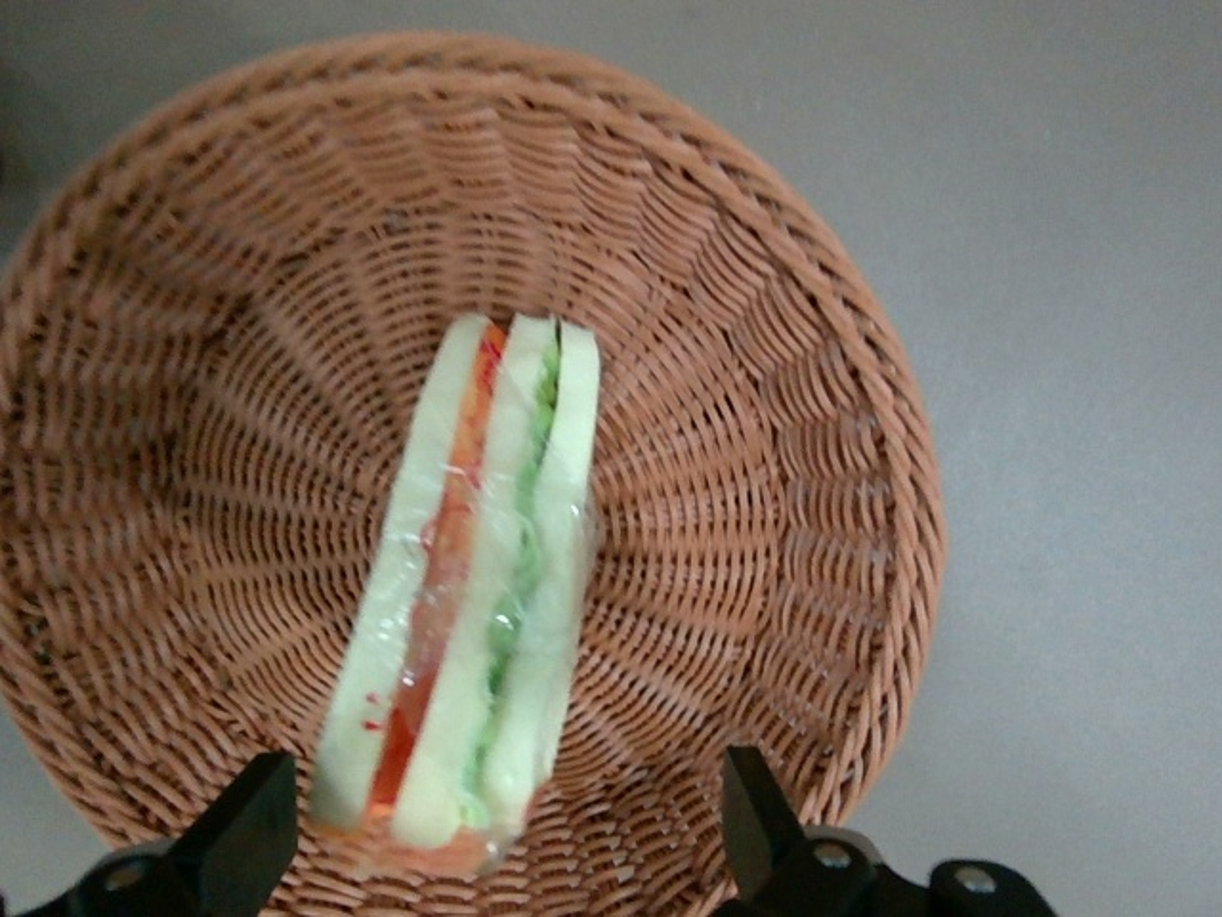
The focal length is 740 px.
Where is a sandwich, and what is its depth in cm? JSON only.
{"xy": [480, 593], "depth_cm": 17.5}
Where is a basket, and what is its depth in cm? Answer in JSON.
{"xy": [762, 480], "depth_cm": 25.3}
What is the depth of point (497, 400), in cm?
21.0
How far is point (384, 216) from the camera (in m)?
0.239
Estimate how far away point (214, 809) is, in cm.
11.8
